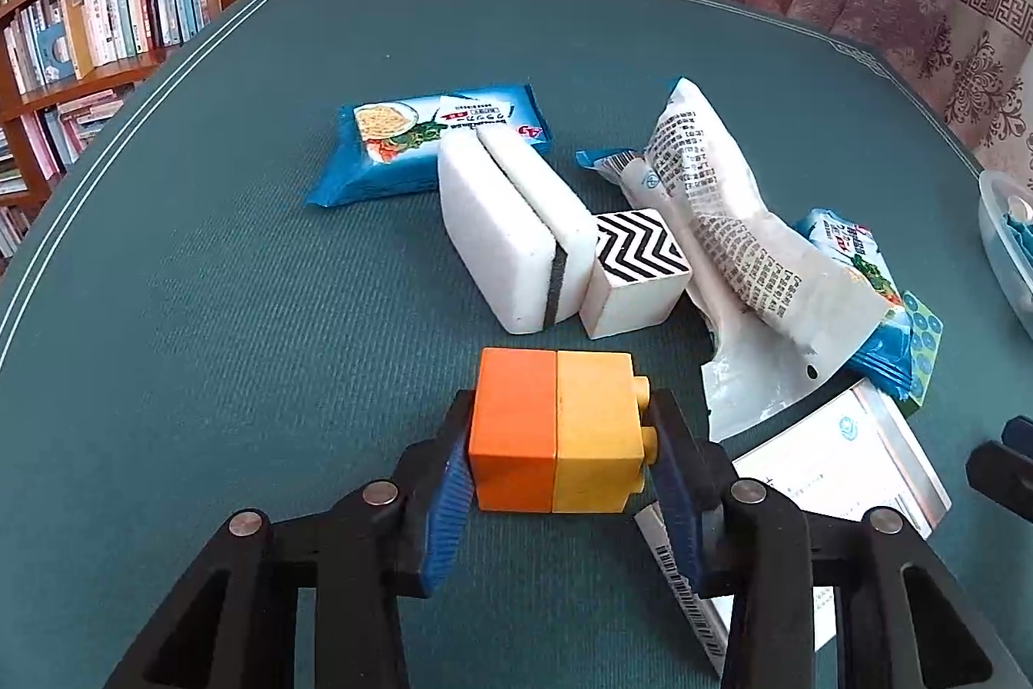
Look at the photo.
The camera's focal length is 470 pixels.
larger camera distance the zigzag box or the orange-and-yellow plastic building block at pixel x=558, y=437: The zigzag box.
the zigzag box aperture needed: 3 cm.
